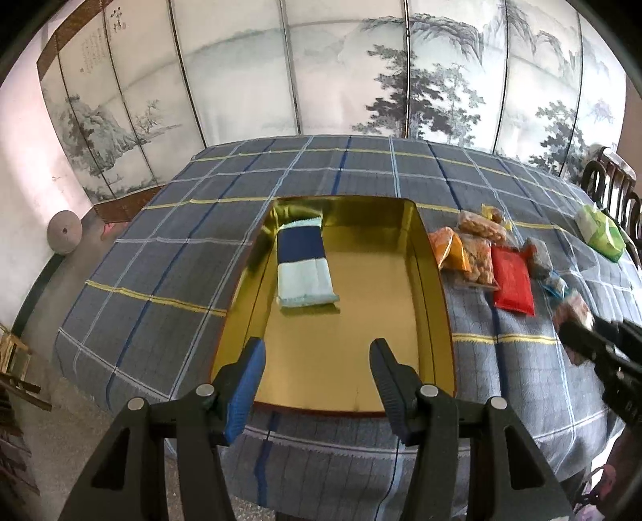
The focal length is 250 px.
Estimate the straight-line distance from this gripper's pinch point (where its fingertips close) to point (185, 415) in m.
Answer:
0.082

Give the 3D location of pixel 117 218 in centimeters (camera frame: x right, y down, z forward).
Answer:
(-173.5, -49.5, 158.3)

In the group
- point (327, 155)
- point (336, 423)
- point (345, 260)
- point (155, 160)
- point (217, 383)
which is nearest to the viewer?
point (217, 383)

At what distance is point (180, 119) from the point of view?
3.227 feet

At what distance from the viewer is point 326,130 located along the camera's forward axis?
1.030 meters

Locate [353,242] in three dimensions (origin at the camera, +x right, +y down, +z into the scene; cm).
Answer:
(4.8, -4.3, 31.3)

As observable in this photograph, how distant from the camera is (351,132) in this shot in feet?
3.319

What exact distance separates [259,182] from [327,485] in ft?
1.571

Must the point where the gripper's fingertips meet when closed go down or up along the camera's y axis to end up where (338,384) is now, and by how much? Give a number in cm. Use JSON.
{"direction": "down", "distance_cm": 6.1}

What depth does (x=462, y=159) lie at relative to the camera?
19.13 inches

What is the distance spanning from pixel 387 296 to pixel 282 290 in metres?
0.111

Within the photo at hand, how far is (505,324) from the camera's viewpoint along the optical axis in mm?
209

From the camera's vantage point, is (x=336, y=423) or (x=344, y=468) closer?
(x=344, y=468)

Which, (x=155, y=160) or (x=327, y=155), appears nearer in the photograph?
(x=327, y=155)

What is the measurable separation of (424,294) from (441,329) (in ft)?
0.205

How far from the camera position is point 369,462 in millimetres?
151

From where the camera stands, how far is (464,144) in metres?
0.925

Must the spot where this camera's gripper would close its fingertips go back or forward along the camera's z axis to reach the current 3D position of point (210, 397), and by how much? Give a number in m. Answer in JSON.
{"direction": "back", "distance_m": 0.060}

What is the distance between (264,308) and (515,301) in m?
0.289

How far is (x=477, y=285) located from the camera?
0.793 feet

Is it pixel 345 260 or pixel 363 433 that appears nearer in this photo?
pixel 363 433

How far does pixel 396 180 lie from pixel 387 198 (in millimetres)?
160

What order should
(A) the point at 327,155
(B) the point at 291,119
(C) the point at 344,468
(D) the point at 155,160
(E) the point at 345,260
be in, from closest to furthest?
(C) the point at 344,468 < (E) the point at 345,260 < (A) the point at 327,155 < (B) the point at 291,119 < (D) the point at 155,160

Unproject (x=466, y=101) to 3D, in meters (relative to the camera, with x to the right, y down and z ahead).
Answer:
(0.690, -0.799, 0.754)

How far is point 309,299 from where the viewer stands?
245mm

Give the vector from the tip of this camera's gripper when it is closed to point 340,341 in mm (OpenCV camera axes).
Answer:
(23, 28, 98)

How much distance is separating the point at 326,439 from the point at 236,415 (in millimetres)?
134
